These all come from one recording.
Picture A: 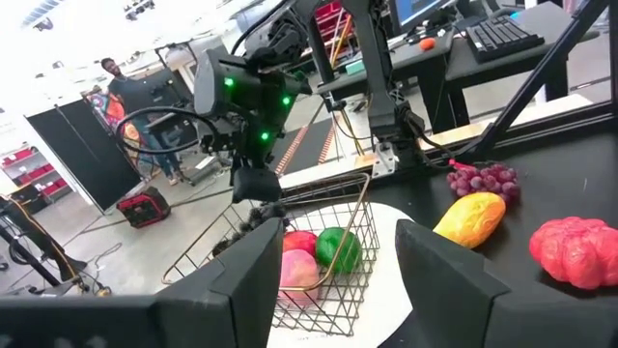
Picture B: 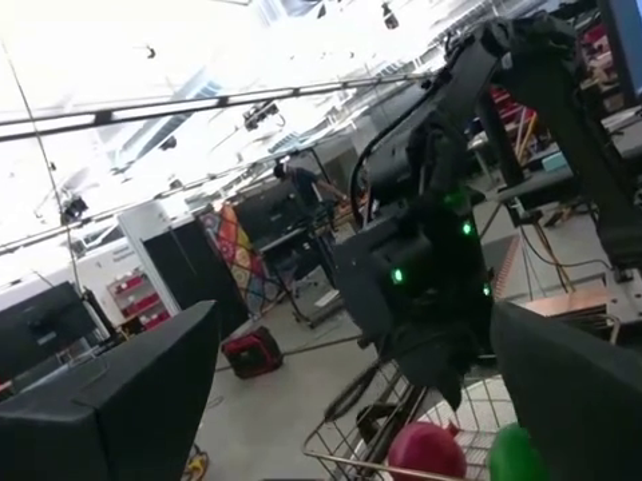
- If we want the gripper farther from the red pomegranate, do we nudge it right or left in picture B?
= left
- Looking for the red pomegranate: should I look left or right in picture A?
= right
